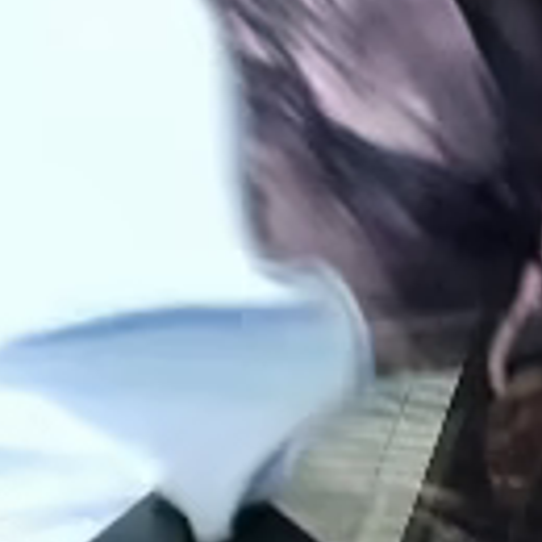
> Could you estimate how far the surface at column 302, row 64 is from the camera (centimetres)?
about 17 centimetres
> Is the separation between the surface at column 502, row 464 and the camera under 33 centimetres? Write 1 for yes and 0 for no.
1
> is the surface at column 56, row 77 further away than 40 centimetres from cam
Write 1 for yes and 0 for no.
0
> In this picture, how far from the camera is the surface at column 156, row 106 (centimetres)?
about 18 centimetres
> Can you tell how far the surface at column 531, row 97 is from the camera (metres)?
about 0.16 metres
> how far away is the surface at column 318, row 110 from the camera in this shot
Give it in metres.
about 0.17 metres
